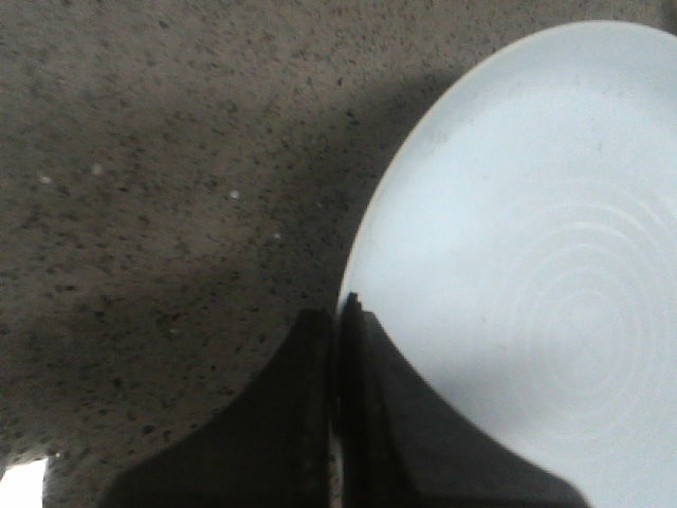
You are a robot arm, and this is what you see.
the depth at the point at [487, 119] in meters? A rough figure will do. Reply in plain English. The point at [487, 119] has a depth from the camera of 0.16 m.
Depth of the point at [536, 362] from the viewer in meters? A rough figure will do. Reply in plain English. The range from the camera to the point at [536, 362] is 0.17 m.
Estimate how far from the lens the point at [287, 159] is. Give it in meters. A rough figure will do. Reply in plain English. The point at [287, 159] lies at roughly 0.20 m from the camera.
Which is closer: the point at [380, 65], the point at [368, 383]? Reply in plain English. Of the point at [380, 65] and the point at [368, 383], nearest the camera position is the point at [368, 383].
